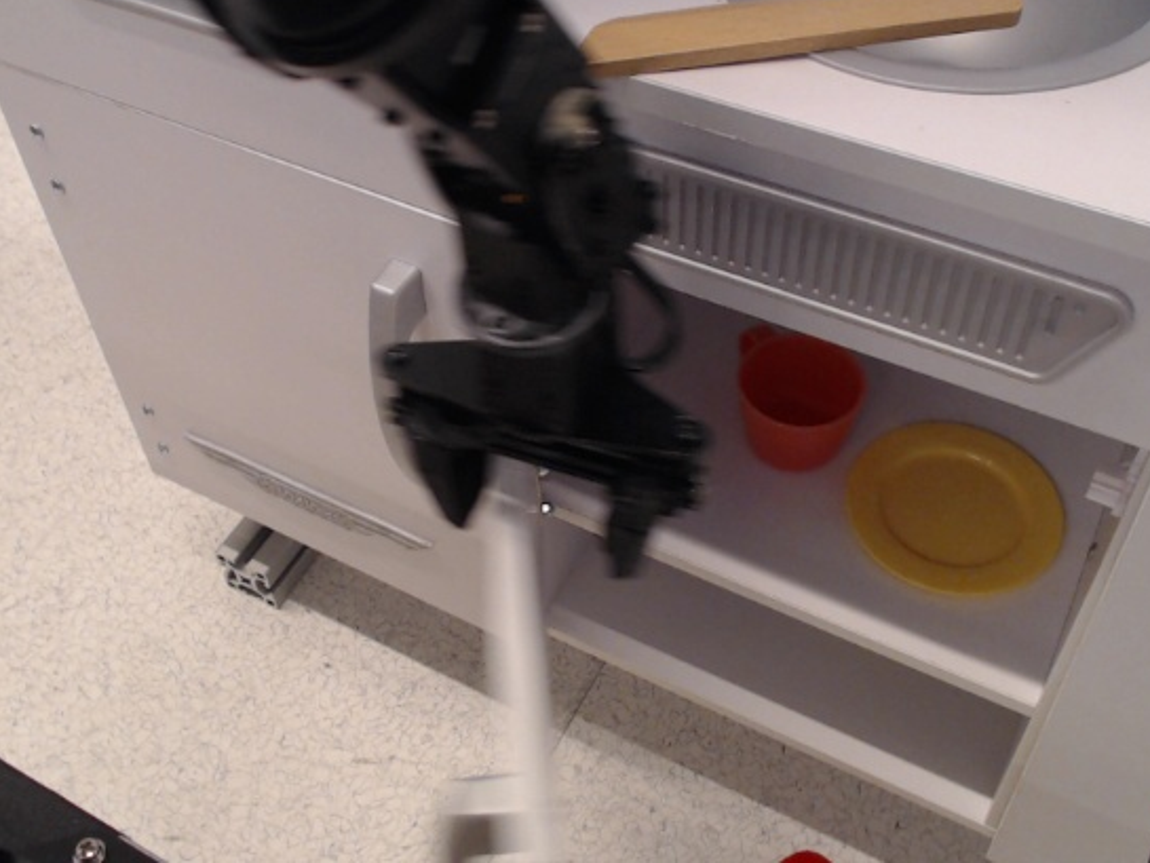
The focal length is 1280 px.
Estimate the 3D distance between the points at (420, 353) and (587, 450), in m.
0.06
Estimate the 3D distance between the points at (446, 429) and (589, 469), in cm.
4.7
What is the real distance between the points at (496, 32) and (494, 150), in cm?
2.4
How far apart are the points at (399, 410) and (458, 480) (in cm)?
3.1
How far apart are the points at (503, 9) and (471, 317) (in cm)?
10.5
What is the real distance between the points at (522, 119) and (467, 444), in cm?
17.7
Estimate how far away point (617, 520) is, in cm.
39.1
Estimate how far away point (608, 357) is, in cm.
39.4
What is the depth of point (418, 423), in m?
0.40
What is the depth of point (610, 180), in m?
0.32
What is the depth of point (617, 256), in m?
0.34
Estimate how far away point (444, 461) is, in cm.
40.4
